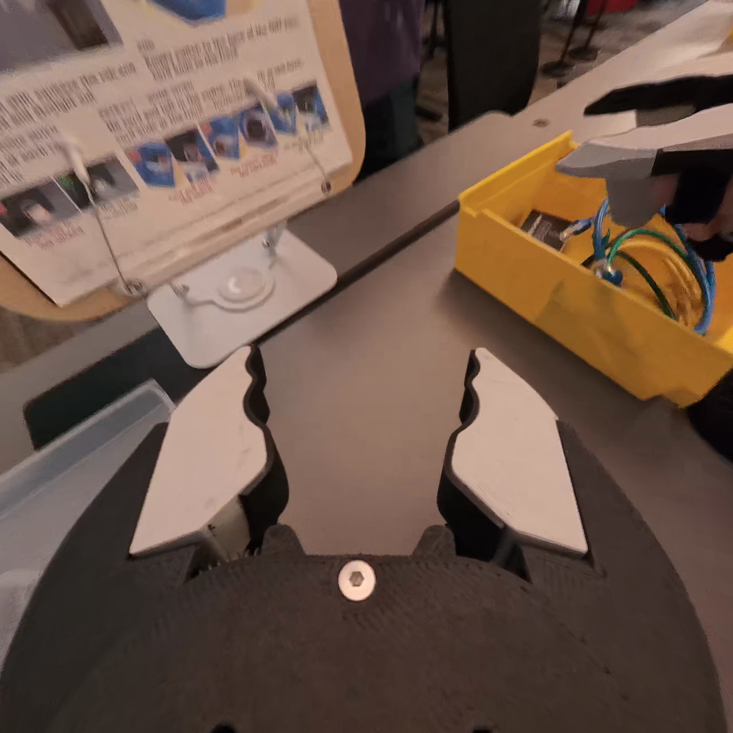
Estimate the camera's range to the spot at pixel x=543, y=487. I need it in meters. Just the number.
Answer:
0.068
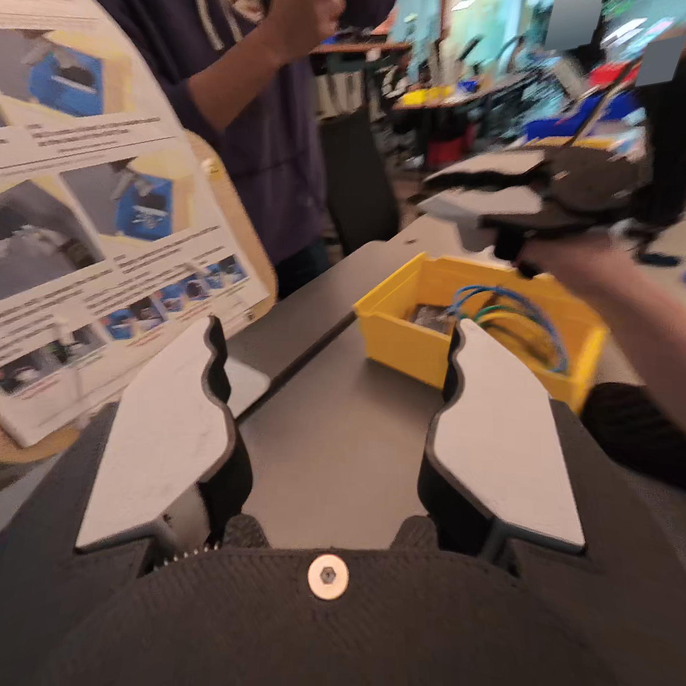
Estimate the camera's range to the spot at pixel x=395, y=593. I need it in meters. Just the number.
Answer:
0.049
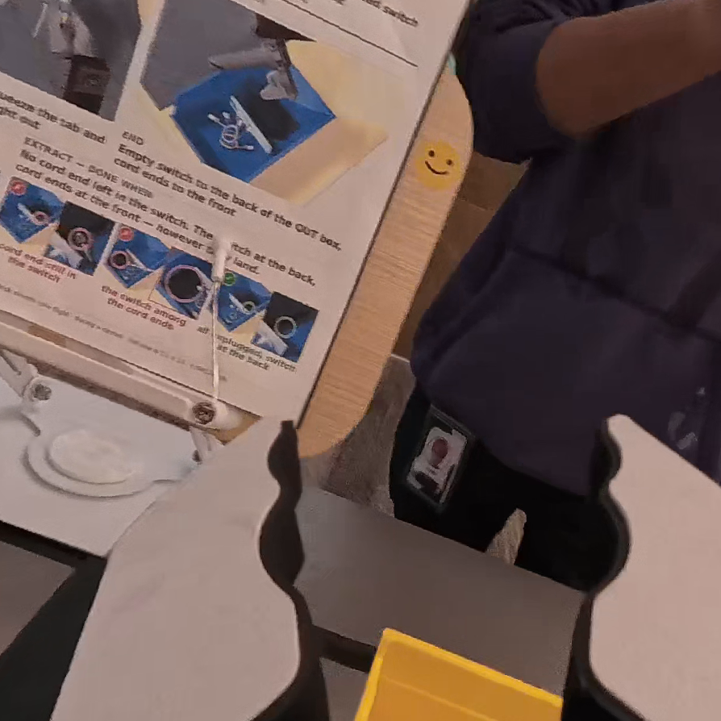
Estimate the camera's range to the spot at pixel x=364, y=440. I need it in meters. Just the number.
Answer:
2.147
